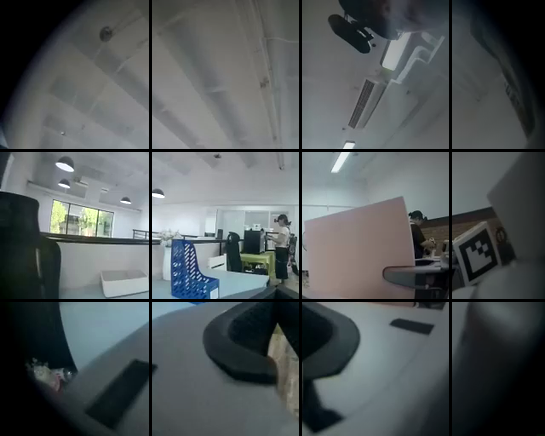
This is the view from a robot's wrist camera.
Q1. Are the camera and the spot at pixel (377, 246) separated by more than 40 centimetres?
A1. no

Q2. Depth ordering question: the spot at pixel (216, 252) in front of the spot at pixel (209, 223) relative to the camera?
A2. yes

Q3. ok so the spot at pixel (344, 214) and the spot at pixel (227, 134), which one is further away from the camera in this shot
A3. the spot at pixel (227, 134)

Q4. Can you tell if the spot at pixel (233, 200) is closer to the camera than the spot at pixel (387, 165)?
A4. no

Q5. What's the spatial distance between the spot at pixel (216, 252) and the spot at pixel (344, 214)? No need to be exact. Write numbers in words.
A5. one hundred seventy-four centimetres

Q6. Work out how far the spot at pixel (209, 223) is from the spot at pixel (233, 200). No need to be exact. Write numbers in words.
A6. one hundred eighty-six centimetres

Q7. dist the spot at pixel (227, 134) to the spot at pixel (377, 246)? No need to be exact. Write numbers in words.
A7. three hundred fifty-five centimetres

